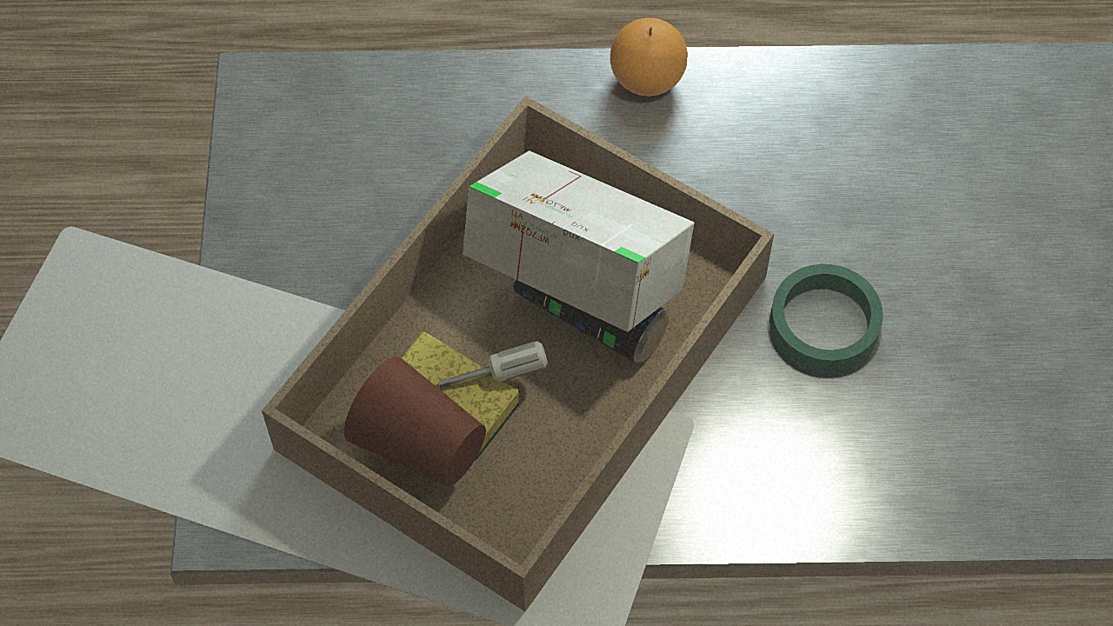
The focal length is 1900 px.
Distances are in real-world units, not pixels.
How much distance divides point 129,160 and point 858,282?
4.726 feet

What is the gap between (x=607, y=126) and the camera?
1.78 m

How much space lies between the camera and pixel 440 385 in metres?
1.60

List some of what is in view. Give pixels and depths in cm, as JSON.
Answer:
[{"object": "box", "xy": [577, 239], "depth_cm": 154.1}]

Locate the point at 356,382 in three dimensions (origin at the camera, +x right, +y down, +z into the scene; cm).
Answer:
(-17.4, 6.0, 164.2)

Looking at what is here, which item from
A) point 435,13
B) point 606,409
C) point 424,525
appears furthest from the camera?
point 435,13

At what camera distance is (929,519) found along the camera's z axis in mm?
1583

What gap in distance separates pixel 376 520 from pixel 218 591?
3.071 feet

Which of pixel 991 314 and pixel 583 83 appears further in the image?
pixel 583 83

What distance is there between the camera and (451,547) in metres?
1.53

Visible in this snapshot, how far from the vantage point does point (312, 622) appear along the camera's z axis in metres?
2.43

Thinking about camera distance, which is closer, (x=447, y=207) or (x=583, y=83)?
(x=447, y=207)

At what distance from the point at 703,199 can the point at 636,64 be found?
0.559 ft

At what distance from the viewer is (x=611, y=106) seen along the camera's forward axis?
1.79m

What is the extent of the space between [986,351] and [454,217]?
48.2 cm

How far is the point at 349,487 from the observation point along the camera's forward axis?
156.6 centimetres

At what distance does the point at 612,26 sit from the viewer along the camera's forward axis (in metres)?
2.90

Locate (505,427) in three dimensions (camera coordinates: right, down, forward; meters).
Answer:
(-0.043, 0.098, 1.621)
